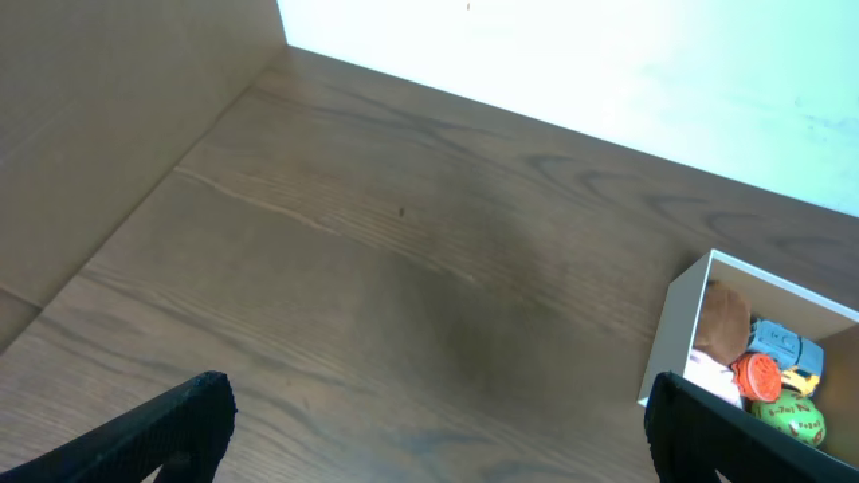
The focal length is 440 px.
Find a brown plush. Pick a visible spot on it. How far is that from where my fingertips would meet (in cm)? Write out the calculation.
Where the fingertips would meet: at (427, 395), depth ≈ 9.5 cm
Brown plush: at (726, 310), depth ≈ 50.3 cm
Ahead = object depth - fingertip depth = 50.3 - 9.5 = 40.8 cm
Right of the fingertips ≈ 34.5 cm
Down from the fingertips ≈ 4.7 cm
Straight-line distance = √(ahead² + right² + down²) = √(40.8² + 34.5² + 4.7²) = 53.6 cm
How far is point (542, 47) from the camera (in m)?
0.655
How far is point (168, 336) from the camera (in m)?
0.542
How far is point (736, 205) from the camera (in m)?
0.695
